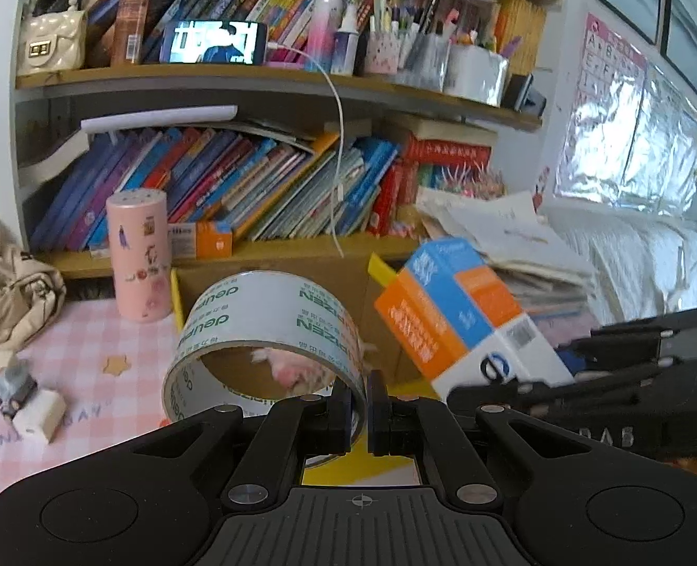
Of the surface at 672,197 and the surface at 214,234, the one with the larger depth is the surface at 672,197.
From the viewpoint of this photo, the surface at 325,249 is 675 millimetres away.
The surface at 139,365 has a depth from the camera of 408 millimetres.
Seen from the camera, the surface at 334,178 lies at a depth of 670 millimetres.
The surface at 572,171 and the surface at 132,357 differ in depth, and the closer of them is the surface at 132,357.
